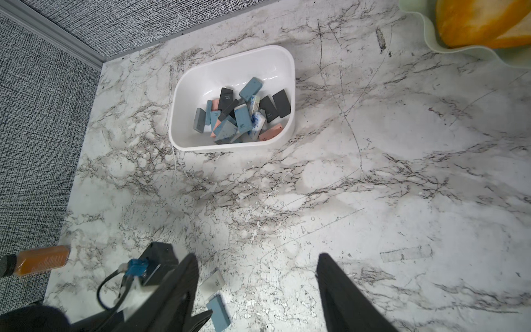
For alignment with the white storage box @ (229, 66), the direction of travel is left.
The gripper's vertical error to the white eraser @ (212, 282), expressed in its own frame, is 241mm down.
Relative to where the jaws point in the wrist view, the blue eraser @ (218, 312) is 261mm down.
The TCP, moving up or down in the tool frame to center on the white storage box @ (229, 66), needs to go 79mm up.
